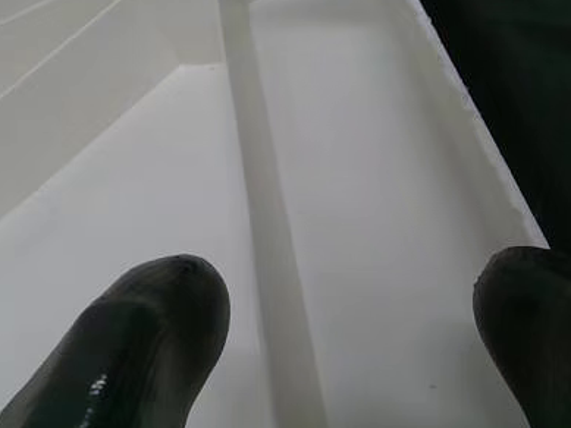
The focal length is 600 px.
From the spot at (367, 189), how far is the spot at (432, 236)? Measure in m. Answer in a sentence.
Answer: The direct distance between the spot at (367, 189) and the spot at (432, 236) works out to 0.026 metres.
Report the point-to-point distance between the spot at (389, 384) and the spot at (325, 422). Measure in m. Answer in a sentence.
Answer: The spot at (389, 384) and the spot at (325, 422) sit about 0.016 metres from each other.
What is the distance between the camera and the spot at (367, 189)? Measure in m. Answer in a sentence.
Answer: The spot at (367, 189) sits 0.163 metres from the camera.
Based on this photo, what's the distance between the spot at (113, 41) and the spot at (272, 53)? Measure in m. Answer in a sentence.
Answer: Between the spot at (113, 41) and the spot at (272, 53), the distance is 0.057 metres.
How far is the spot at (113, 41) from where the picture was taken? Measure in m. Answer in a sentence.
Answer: The camera is separated from the spot at (113, 41) by 0.216 metres.
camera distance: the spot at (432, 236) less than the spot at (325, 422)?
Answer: no
